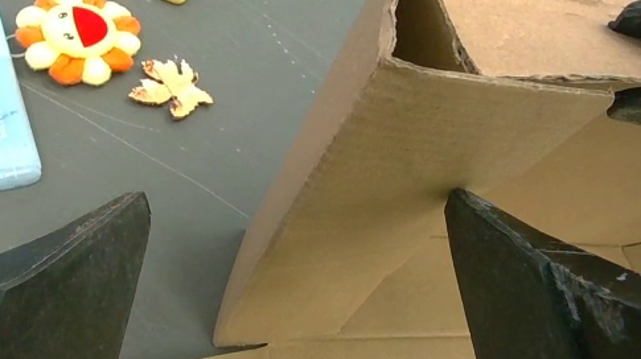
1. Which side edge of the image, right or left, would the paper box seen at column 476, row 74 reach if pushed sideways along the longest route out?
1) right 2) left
2
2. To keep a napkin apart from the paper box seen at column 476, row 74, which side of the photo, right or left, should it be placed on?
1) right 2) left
2
